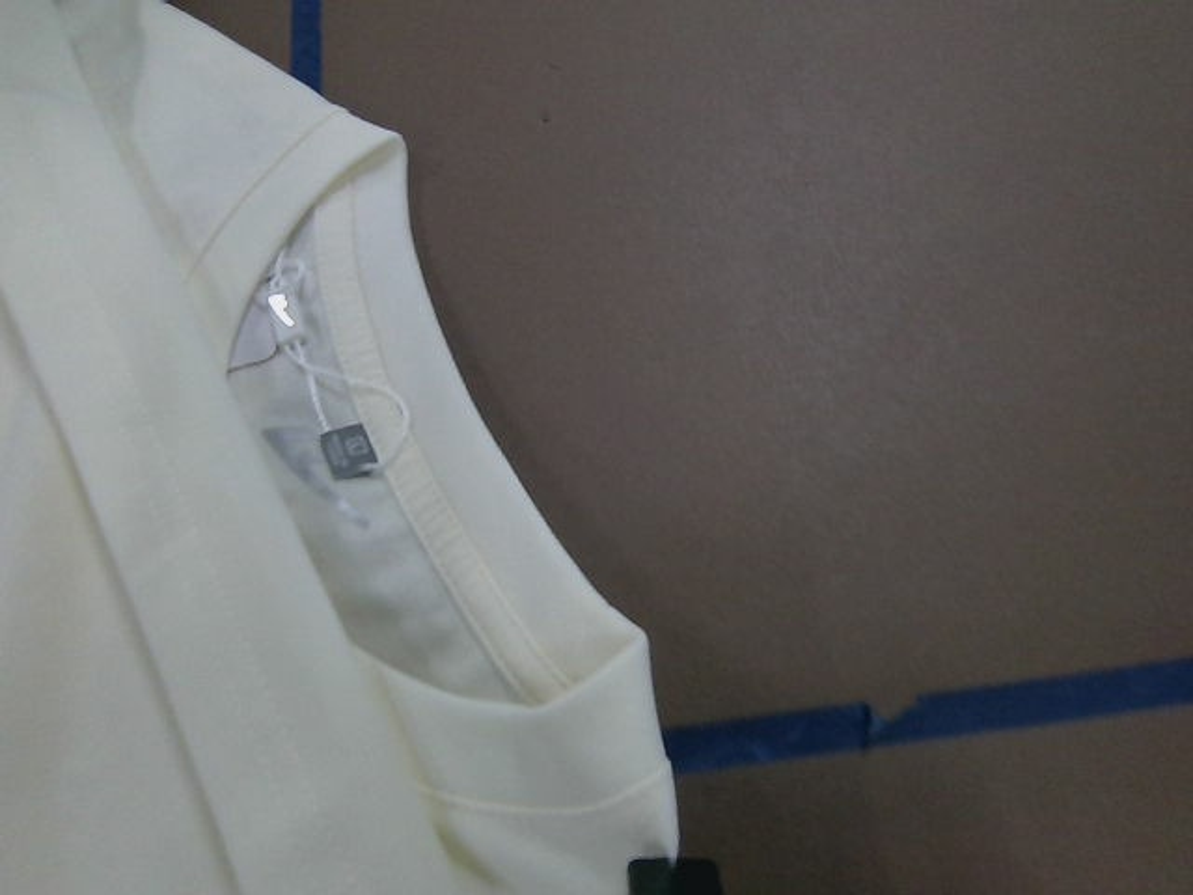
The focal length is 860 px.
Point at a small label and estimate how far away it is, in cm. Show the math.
Pixel: (349, 452)
Edge pixels: (341, 429), (357, 477)
Size in pixels = √((357 − 341)² + (477 − 429)²) = 51 px
True size ≈ 1.3 cm
Distance from the camera = focal length × true size ÷ size in pixels = 860 × 1.3 ÷ 51 = 21.9 cm
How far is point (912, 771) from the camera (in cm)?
18.8
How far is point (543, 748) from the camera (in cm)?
17.5
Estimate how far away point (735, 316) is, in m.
0.235
